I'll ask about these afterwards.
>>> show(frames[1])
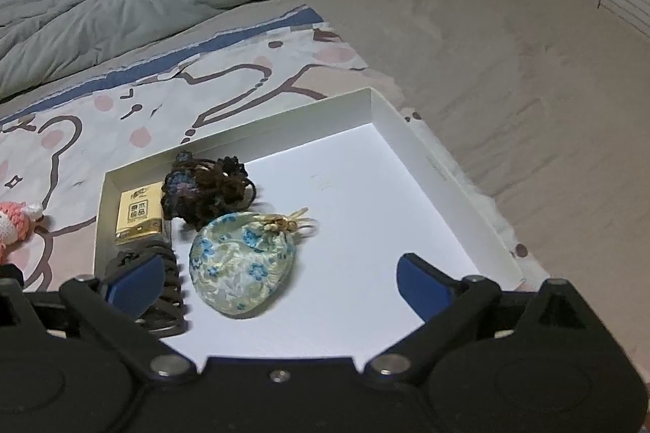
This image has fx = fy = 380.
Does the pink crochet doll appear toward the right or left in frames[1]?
Left
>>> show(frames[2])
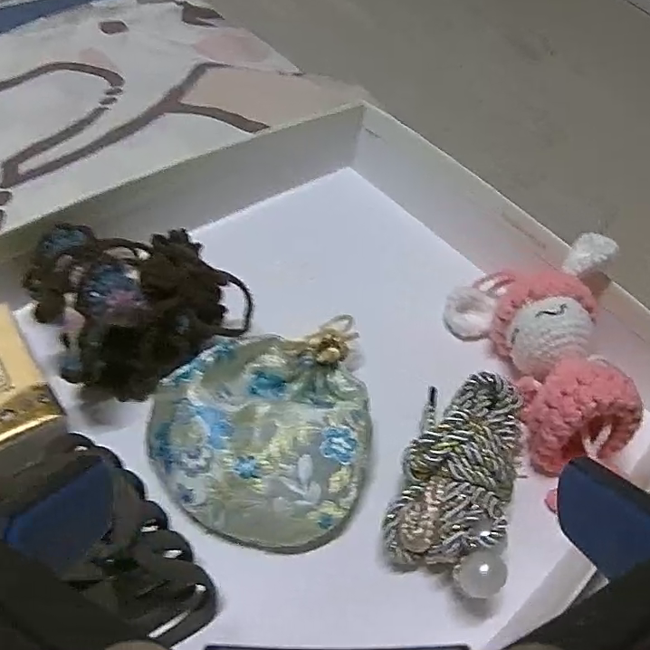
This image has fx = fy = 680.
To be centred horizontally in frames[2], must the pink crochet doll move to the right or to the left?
Left
